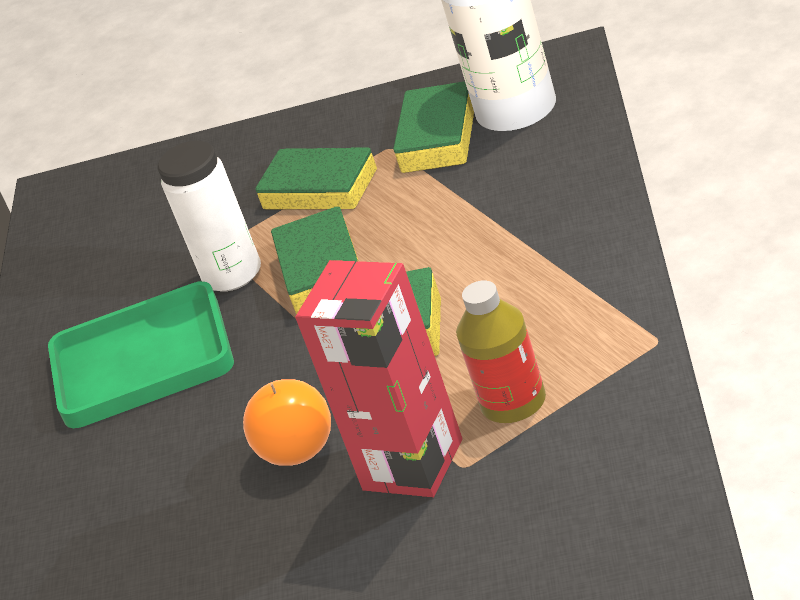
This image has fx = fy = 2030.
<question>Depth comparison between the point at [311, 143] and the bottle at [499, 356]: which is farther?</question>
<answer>the point at [311, 143]</answer>
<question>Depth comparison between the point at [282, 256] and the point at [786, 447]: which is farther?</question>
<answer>the point at [786, 447]</answer>
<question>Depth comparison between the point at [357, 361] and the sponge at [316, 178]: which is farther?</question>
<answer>the sponge at [316, 178]</answer>
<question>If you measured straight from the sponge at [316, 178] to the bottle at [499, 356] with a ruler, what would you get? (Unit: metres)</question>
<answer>approximately 0.45 m</answer>
